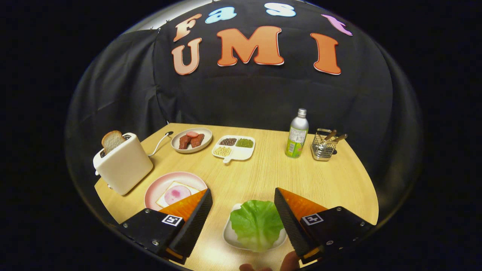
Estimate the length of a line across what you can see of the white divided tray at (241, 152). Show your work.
Real span ≈ 16.8 cm
Opposite edges: (213, 148), (253, 151)
Span in the image = √((253 − 213)² + (151 − 148)²) = 40 px
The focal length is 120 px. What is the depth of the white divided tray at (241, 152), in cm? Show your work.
Distance = focal length × real span / span in the image = 120 × 16.8 / 40 = 50.4 cm
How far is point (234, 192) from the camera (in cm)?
32.4
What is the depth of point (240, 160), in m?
0.445
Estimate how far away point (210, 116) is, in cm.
88.1
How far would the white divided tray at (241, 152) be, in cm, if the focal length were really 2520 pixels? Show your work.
Distance = focal length × real span / span in the image = 2520 × 16.8 / 40 = 1058.4 cm
